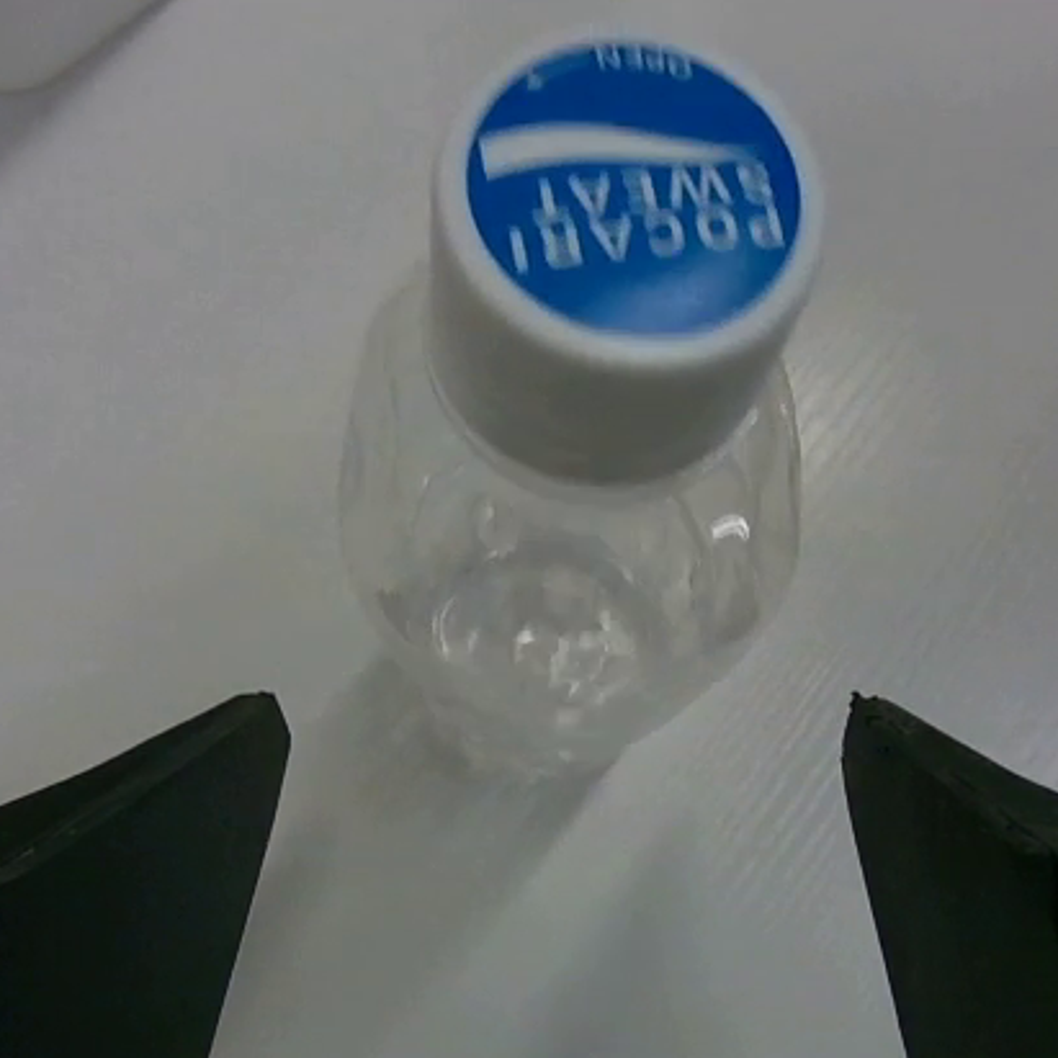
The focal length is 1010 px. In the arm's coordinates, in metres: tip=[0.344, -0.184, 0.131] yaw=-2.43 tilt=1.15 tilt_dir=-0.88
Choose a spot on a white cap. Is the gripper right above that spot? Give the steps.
White cap: at (626, 189)
Spot straight below the gripper: (553, 726)
Gap right in the picture ≈ 0.004 m
Gap up in the picture ≈ 0.024 m
Picture right, in the arm's axes = (cos(yaw), sin(yaw)) = (cos(-2.43), sin(-2.43)) = (-0.757, -0.653)
Picture up, in the arm's axes = (-sin(yaw), cos(yaw)) = (0.653, -0.757)
Move = gap right × picture right + gap up × picture up = 0.004 × (-0.757, -0.653) + 0.024 × (0.653, -0.757) = (0.013, -0.021) m
Target = tip + move = (0.344, -0.184) + (0.013, -0.021) = (0.357, -0.205) m
Length of the move = √(0.013² + (-0.021)²) = 0.025 m
Lined up (within 0.02 m)? 0.025 ≥ 0.02, so no
